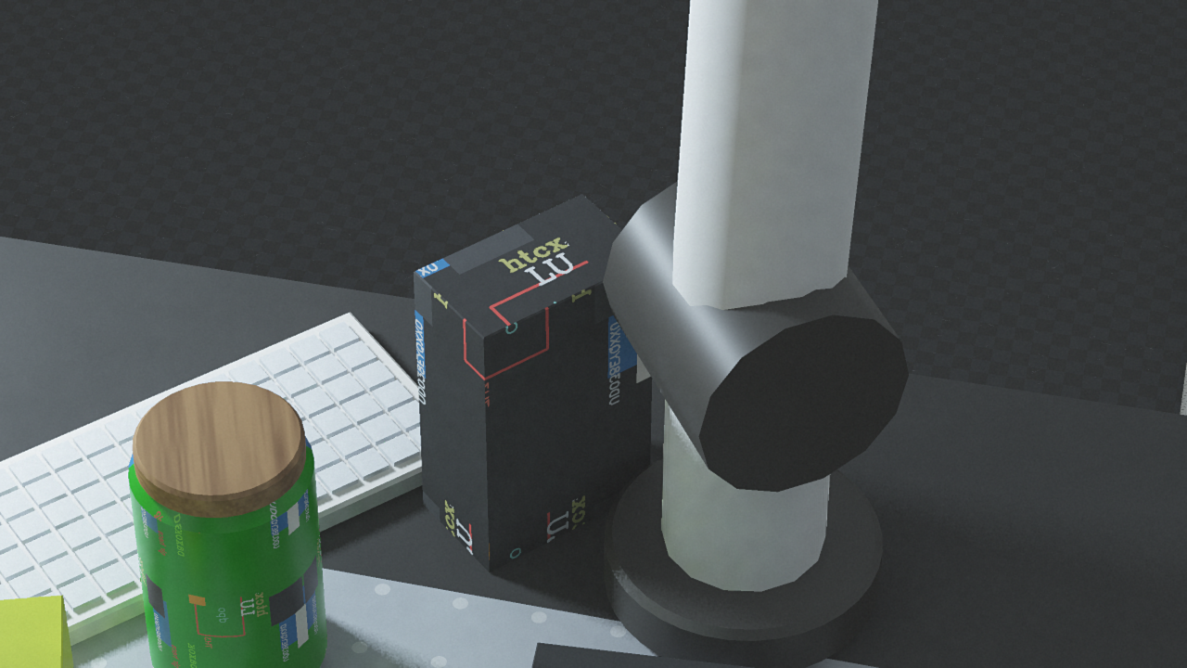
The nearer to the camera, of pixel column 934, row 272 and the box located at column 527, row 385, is the box located at column 527, row 385.
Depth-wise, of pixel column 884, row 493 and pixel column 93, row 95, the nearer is pixel column 884, row 493.
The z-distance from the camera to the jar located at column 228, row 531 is 1.59m.
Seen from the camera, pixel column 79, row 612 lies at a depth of 1.71m.
